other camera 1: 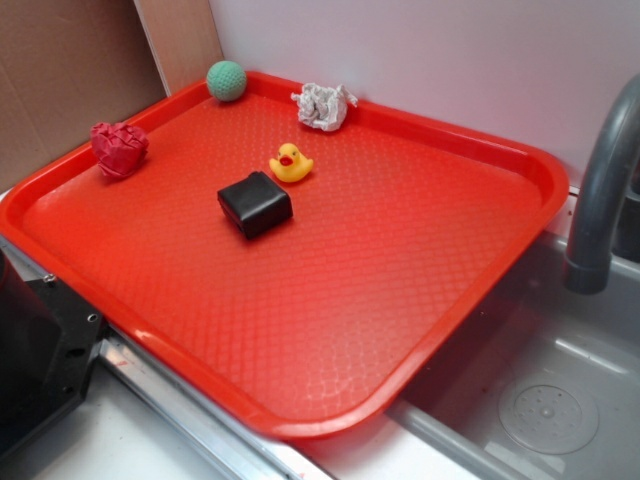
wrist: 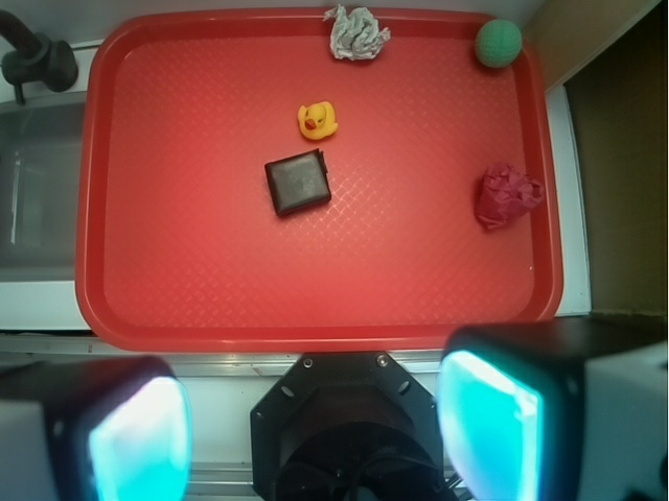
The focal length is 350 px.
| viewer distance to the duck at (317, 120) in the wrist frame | 280 mm |
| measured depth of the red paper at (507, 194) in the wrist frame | 265 mm |
